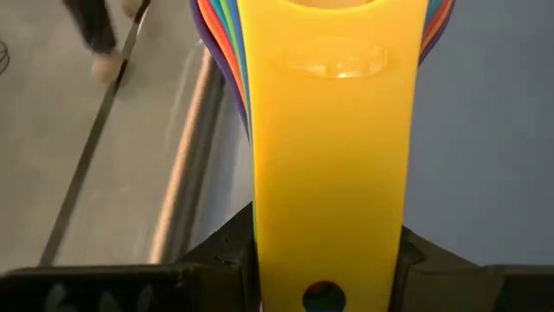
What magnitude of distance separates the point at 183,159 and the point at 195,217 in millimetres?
65

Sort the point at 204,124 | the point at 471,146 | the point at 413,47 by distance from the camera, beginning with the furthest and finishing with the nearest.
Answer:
the point at 204,124 → the point at 471,146 → the point at 413,47

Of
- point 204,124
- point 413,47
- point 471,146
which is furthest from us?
point 204,124

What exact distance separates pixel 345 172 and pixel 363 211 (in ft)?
0.03

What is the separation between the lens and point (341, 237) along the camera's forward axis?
0.219 feet

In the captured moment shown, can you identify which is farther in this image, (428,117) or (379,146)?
(428,117)

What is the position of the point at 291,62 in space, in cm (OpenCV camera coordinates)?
(0.2, -2.0, 5.8)

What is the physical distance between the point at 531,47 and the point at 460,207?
194 millimetres

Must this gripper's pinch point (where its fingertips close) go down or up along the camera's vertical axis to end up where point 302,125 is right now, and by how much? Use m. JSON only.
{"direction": "up", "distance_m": 0.026}

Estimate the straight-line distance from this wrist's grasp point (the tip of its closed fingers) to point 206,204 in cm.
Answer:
20.7

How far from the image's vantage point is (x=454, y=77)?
0.967 ft

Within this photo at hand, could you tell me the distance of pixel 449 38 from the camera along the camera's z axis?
31.4 centimetres

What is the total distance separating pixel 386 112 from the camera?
0.06 metres

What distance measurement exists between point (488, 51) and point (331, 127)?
13.29 inches

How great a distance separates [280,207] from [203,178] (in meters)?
0.26

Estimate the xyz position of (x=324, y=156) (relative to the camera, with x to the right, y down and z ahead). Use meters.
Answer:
(0.010, -0.001, 0.062)

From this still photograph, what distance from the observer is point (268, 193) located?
65mm

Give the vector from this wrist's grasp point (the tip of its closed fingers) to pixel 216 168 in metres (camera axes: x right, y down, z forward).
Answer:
(-0.079, -0.009, 0.199)

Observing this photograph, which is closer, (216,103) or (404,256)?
(404,256)

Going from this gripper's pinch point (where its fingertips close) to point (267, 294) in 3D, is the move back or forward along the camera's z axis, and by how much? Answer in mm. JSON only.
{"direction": "back", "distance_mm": 38}

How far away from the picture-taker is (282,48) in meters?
0.06

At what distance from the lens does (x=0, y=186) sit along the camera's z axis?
810mm

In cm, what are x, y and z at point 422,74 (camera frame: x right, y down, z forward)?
(15.6, -9.1, 30.3)

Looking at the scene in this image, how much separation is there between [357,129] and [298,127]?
0.01 meters

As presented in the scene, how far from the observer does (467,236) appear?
243 millimetres

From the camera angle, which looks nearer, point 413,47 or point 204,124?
point 413,47

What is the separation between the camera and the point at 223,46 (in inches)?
2.85
